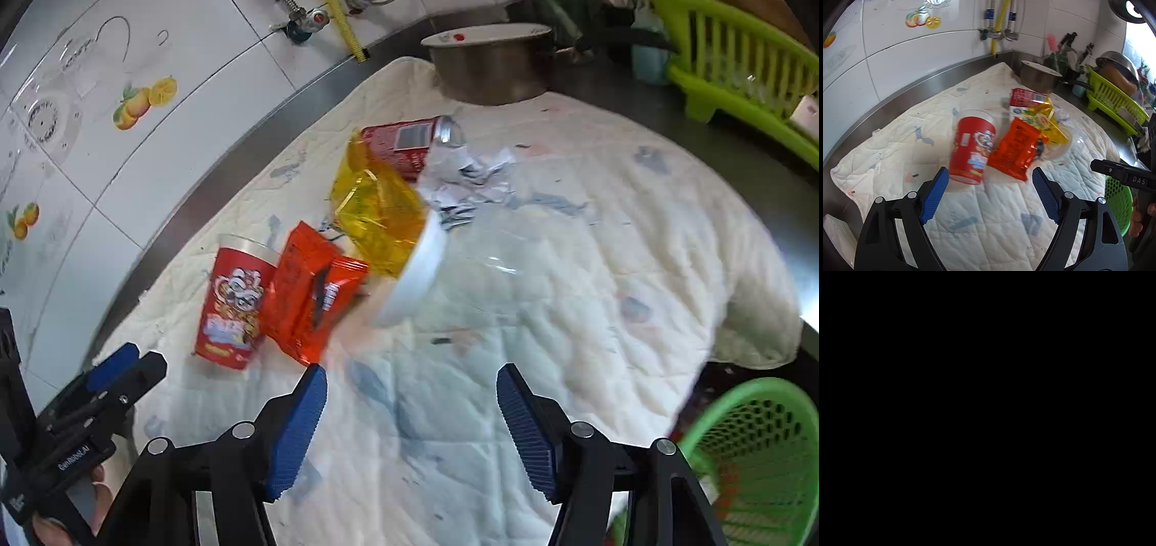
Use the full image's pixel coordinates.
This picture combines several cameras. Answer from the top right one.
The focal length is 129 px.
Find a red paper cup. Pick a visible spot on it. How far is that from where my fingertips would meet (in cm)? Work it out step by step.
Where the fingertips would meet: pixel (990, 168), depth ≈ 13.1 cm
Red paper cup: pixel (972, 148), depth ≈ 19.5 cm
Ahead = object depth − fingertip depth = 19.5 − 13.1 = 6.4 cm
Right of the fingertips ≈ -2.8 cm
Down from the fingertips ≈ -1.4 cm
Straight-line distance = √(ahead² + right² + down²) = √(6.4² + (-2.8)² + (-1.4)²) = 7.1 cm
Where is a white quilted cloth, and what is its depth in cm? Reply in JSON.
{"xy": [989, 219], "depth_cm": 17.9}
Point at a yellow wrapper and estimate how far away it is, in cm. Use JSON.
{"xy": [1047, 123], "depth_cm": 23.5}
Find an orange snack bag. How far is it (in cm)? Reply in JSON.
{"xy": [1016, 150], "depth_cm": 22.6}
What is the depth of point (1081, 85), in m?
0.417
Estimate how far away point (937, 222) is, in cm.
16.2
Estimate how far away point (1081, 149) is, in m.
0.286
